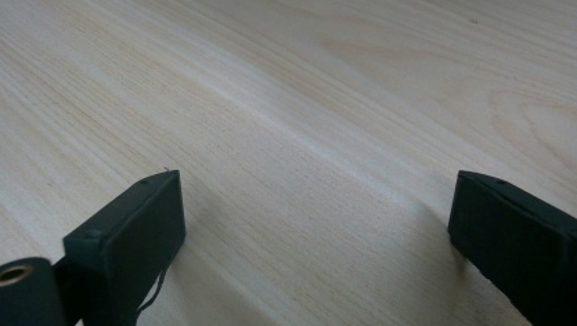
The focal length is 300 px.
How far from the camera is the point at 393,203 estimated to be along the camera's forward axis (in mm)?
104

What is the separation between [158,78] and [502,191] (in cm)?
13.2

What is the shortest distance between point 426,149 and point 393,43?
0.058m

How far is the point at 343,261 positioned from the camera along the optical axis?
3.76 inches

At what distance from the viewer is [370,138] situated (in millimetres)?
117

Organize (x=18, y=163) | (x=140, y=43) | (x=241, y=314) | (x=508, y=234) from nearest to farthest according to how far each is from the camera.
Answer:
(x=508, y=234) < (x=241, y=314) < (x=18, y=163) < (x=140, y=43)

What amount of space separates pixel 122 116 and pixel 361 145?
97 millimetres

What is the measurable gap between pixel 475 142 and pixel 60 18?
20.2cm

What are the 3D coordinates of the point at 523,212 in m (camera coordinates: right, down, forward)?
(0.050, 0.010, 0.063)

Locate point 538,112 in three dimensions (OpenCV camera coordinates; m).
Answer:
(0.103, -0.021, 0.122)

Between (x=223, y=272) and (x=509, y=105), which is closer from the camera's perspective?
(x=223, y=272)

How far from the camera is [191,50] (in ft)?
0.460

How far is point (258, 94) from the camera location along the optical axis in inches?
5.01

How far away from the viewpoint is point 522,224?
63 millimetres

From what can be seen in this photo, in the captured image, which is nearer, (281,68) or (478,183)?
(478,183)

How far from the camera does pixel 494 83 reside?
0.129m

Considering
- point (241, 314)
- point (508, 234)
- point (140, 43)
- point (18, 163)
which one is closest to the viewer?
point (508, 234)

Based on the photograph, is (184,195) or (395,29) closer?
(184,195)

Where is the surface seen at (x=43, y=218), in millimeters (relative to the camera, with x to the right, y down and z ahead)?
(-84, 19, 103)

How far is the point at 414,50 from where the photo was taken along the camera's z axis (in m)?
0.139

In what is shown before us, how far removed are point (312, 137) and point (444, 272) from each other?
64 millimetres

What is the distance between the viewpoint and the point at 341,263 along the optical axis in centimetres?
9.5

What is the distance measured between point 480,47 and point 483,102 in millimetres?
34
